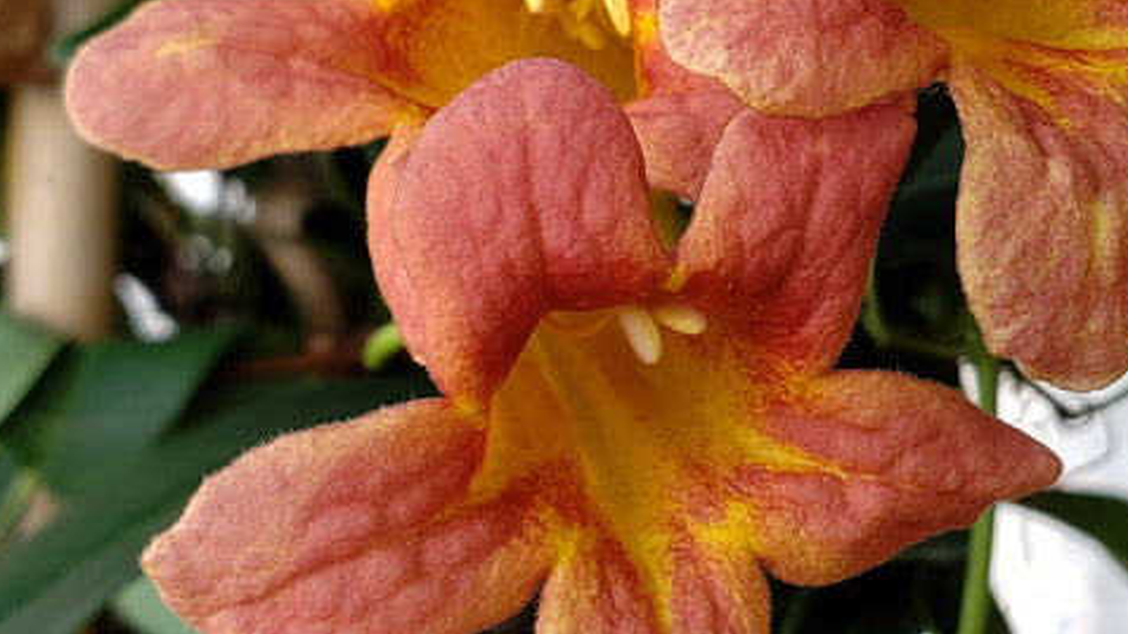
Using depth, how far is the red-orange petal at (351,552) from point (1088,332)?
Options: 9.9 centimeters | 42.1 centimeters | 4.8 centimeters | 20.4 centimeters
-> 4.8 centimeters
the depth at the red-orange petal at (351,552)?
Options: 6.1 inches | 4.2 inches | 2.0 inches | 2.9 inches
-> 6.1 inches
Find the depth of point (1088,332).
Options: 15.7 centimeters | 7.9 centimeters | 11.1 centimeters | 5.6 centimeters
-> 15.7 centimeters
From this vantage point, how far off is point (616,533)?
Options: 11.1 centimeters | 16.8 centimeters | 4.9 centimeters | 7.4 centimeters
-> 16.8 centimeters
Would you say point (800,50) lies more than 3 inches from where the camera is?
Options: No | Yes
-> Yes
